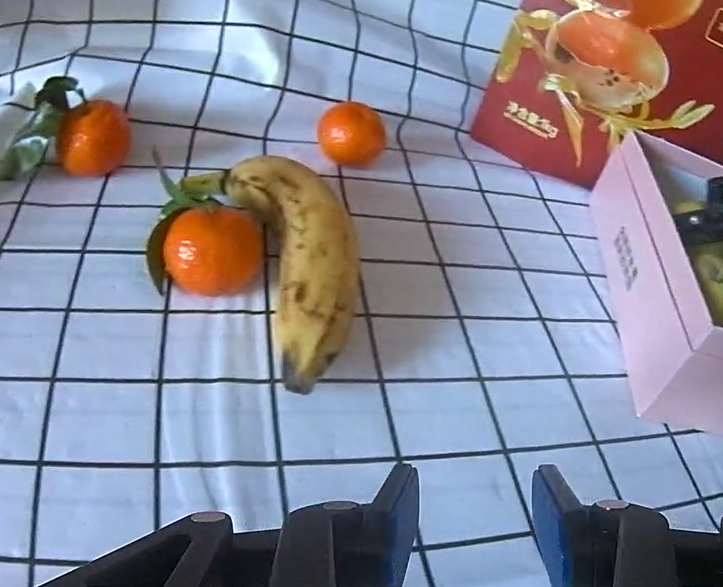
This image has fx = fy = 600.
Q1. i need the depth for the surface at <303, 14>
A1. 36.7 centimetres

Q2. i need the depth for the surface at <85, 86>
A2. 32.5 centimetres

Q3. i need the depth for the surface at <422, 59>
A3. 40.9 centimetres

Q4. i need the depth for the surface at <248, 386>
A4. 24.2 centimetres

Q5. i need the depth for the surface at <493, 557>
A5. 20.4 centimetres

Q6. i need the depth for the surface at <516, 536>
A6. 21.2 centimetres

